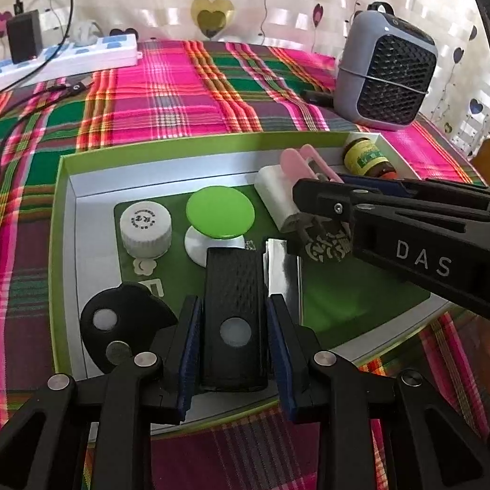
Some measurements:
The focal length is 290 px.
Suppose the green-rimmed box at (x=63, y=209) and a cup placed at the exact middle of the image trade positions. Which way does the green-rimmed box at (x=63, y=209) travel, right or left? right
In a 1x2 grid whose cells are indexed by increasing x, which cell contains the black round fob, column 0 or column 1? column 0
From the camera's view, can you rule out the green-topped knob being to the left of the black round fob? yes
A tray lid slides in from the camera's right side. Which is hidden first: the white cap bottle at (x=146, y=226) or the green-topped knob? the green-topped knob
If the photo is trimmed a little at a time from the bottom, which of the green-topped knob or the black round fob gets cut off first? the black round fob
